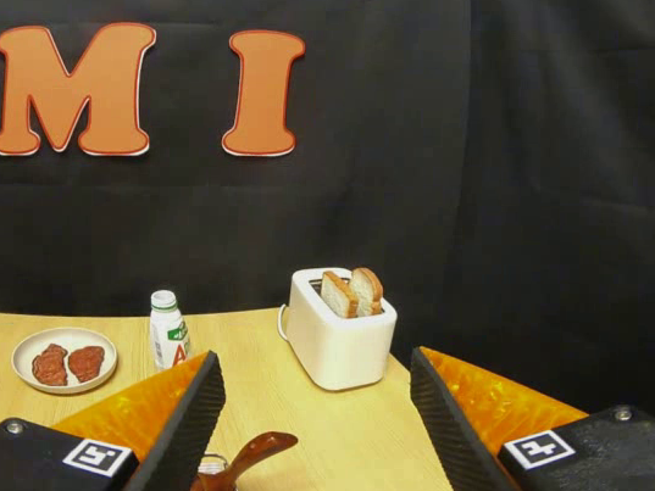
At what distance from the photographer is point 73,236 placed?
729mm

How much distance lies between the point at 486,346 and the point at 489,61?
83.2cm

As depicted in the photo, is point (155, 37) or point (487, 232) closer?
point (155, 37)

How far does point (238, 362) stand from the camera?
2.168ft

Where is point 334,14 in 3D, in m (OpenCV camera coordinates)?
(0.023, -0.588, 0.743)

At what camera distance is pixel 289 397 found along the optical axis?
1.897ft

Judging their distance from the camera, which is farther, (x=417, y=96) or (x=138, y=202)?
(x=417, y=96)

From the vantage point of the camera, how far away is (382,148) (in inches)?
35.88

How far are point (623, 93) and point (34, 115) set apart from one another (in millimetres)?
1217

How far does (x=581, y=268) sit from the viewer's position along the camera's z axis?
28.05 inches

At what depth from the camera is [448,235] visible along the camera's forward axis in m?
1.063

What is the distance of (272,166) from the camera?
836mm

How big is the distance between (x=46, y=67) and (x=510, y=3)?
1109mm

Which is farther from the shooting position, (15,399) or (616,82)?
(616,82)

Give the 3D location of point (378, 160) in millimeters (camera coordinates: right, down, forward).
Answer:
(125, -231, 920)

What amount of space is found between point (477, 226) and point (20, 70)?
1.144 m

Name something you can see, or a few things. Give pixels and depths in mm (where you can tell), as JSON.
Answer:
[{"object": "plate", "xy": [64, 360], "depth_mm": 559}, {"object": "wooden spoon", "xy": [239, 466]}]

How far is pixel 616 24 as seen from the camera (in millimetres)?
527
